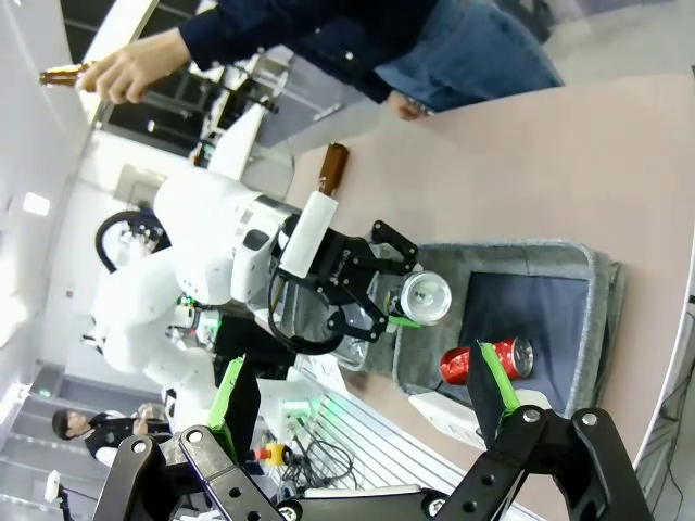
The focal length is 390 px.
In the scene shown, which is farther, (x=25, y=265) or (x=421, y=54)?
(x=25, y=265)

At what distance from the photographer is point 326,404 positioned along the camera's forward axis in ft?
3.368

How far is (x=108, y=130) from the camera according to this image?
4.843 metres

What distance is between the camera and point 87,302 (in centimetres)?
487.6

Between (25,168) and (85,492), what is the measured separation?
307.1cm

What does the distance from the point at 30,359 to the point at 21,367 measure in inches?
19.27

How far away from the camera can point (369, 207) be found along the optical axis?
866 mm

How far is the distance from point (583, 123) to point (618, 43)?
1.140 metres

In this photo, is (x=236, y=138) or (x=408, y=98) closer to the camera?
(x=408, y=98)

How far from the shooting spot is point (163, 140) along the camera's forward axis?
17.316 feet

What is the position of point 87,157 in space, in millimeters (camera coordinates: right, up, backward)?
(-3909, 1618, -4743)

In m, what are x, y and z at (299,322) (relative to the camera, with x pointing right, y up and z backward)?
(-0.116, -0.120, -0.843)

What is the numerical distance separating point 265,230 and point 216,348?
6.007 feet

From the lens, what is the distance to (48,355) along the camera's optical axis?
4549 mm

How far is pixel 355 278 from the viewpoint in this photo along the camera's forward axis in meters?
0.421

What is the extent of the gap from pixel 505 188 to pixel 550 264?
16.6 cm

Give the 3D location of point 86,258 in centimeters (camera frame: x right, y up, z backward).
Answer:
(-387.1, 12.8, -483.3)

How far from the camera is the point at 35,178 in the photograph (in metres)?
3.091

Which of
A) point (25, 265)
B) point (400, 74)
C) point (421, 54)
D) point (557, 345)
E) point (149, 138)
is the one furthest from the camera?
point (149, 138)

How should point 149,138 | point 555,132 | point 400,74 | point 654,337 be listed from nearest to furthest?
point 654,337 < point 555,132 < point 400,74 < point 149,138

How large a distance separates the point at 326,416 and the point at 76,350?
17.473 feet

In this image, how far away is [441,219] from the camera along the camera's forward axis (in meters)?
0.678
